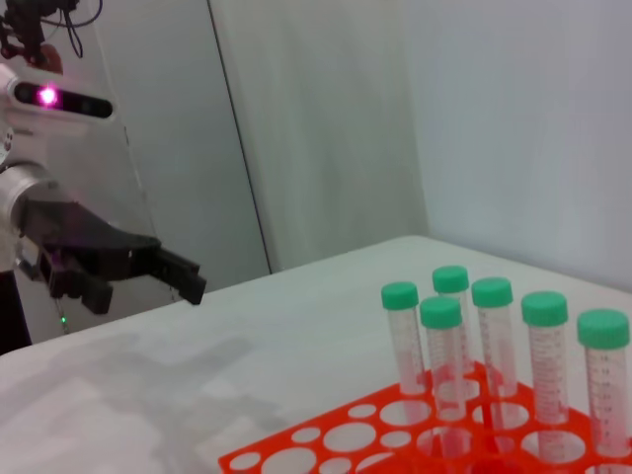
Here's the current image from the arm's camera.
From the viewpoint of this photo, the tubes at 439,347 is 35.1 cm away.
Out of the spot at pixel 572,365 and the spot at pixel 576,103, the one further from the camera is the spot at pixel 576,103.
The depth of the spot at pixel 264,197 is 196.7 cm.
